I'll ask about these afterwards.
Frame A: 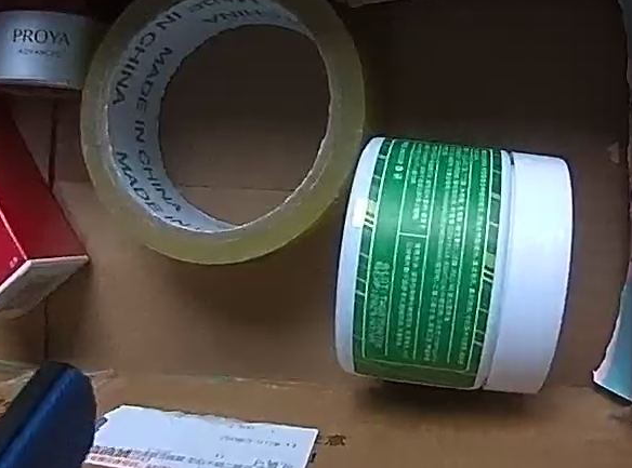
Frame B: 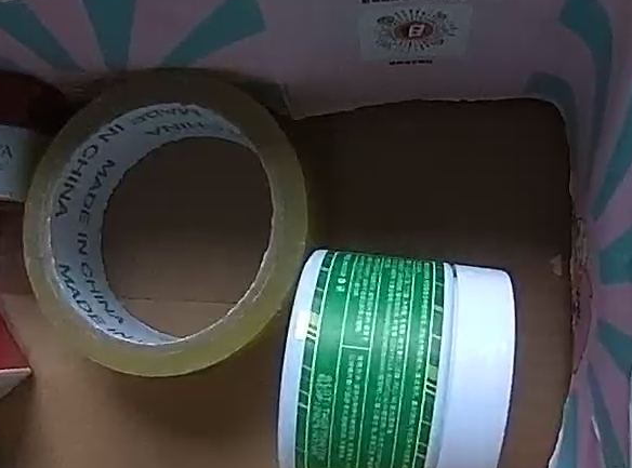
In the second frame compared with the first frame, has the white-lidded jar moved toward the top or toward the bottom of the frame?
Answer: toward the bottom
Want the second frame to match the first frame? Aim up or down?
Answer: down
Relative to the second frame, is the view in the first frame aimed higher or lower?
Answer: lower
